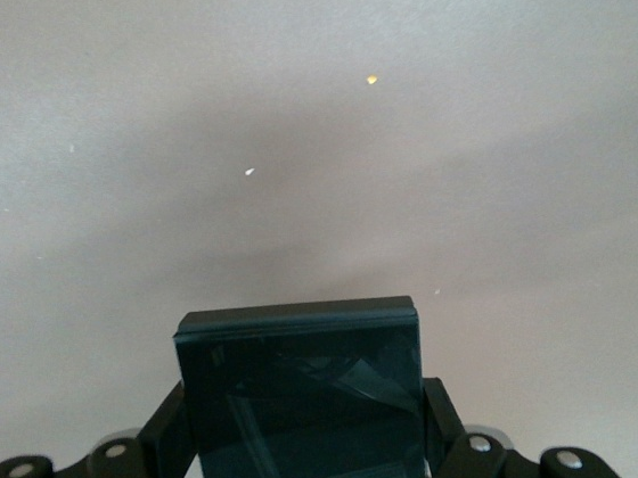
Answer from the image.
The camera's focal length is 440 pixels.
The black phone seen at (303, 396) is how far from the camera?
13.2 centimetres.
The spot at (466, 74) is how far from the camera?
22.7 centimetres.
The spot at (207, 264) is how far from the camera?
27.0 centimetres.
The spot at (18, 109) is how far from the camera?
23.8 centimetres.
The spot at (632, 227) is how far from the camera?
25.5 centimetres.
